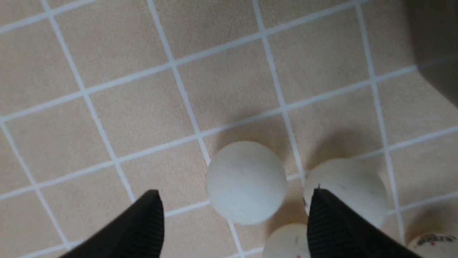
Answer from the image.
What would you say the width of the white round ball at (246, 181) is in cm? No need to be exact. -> approx. 4 cm
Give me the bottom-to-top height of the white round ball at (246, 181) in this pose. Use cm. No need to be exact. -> approx. 3 cm
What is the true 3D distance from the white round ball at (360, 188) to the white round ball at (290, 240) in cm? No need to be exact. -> approx. 4 cm
